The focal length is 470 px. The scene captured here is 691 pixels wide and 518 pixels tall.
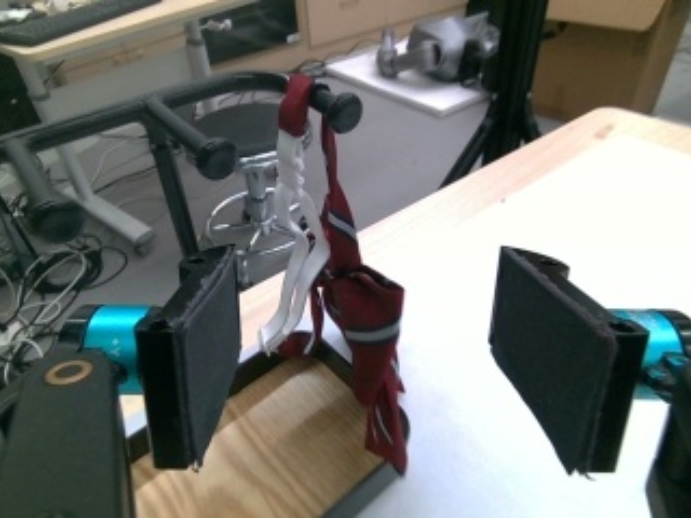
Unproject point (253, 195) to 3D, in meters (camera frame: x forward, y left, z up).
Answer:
(1.313, 0.260, 0.180)

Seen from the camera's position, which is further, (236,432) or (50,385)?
(236,432)

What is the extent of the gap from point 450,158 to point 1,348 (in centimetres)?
158.2

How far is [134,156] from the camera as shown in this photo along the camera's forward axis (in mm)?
1970

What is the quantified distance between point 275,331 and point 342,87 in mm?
2394

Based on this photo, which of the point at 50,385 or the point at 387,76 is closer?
the point at 50,385

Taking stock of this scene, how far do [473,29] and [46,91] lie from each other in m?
2.044

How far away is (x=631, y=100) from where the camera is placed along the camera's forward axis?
1766 mm

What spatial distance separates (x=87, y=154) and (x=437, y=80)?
5.526 ft

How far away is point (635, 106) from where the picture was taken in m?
1.807

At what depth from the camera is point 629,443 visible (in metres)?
0.255

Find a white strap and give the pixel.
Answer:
(294, 253)

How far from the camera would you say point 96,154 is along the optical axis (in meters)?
2.015

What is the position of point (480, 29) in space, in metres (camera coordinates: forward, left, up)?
(2.546, -0.722, 1.236)

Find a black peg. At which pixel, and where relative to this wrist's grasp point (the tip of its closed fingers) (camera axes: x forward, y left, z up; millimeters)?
[335, 104], offset (41, 7, 59)

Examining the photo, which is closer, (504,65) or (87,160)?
(504,65)

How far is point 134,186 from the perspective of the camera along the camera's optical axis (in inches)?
70.03

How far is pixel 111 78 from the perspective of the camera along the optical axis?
1511 mm

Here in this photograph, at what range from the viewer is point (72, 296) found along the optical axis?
131.0 centimetres
